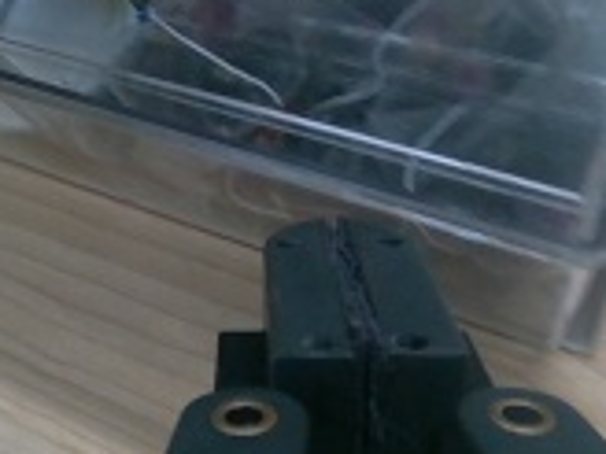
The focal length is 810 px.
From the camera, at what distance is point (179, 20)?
0.172 meters

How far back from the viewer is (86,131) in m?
0.194

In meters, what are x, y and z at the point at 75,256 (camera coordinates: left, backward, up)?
(0.066, -0.231, -0.009)

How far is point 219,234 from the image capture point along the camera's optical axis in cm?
23.2

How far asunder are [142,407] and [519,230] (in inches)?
4.30

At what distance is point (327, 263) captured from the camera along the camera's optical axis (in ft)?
0.332

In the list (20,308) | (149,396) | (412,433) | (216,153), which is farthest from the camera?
(20,308)

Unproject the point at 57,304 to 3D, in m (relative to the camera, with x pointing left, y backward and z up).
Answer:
(0.068, -0.219, -0.021)

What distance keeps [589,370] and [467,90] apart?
7.9 cm

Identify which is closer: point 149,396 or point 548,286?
point 548,286

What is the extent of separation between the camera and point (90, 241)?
235 mm

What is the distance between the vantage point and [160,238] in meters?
0.236

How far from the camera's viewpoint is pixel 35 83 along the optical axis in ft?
0.524

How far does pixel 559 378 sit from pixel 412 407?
13.1 centimetres

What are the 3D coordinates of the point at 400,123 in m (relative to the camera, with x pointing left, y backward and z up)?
(-0.020, -0.166, 0.021)

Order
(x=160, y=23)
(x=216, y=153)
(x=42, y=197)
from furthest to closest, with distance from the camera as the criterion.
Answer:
(x=42, y=197)
(x=160, y=23)
(x=216, y=153)

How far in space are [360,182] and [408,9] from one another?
0.069m

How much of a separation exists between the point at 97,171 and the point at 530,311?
126mm

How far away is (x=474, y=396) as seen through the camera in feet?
0.247

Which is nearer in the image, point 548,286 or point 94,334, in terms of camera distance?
point 548,286

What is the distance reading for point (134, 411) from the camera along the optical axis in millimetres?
194

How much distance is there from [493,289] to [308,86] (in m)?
0.060
